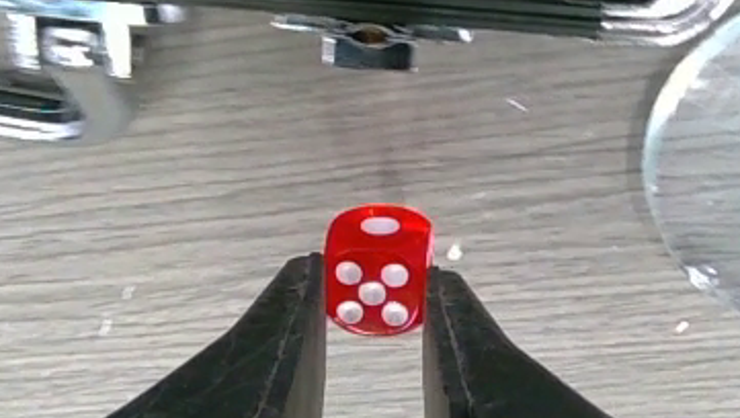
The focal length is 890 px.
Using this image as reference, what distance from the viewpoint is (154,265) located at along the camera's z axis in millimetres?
189

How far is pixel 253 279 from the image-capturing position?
18.8 centimetres

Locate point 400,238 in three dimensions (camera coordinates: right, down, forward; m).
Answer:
(0.005, 0.005, 0.153)

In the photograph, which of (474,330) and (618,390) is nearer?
(474,330)

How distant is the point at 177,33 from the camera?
16.7 centimetres

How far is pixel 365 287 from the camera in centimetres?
15.1

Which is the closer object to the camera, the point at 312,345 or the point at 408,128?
the point at 312,345

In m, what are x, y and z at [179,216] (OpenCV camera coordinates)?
(-0.039, 0.001, 0.183)

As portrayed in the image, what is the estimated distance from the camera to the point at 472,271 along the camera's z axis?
0.182 metres

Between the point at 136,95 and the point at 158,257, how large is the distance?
0.116ft

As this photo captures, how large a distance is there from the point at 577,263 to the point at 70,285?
0.352 ft

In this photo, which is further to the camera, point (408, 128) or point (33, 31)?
point (408, 128)

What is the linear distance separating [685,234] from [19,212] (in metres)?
0.135

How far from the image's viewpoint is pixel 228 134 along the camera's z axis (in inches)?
6.88

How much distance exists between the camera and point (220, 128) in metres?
0.174

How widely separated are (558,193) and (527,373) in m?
0.081

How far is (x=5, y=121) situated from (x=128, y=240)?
0.035 metres

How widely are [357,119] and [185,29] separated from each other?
0.037 meters

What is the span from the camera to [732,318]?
180mm

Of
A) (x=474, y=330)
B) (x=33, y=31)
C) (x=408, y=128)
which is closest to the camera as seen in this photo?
(x=474, y=330)

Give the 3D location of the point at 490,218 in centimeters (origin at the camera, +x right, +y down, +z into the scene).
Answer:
(2.4, 0.2, 17.6)

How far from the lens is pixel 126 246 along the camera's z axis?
18.7 cm

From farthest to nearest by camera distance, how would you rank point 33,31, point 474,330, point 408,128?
point 408,128 > point 33,31 > point 474,330
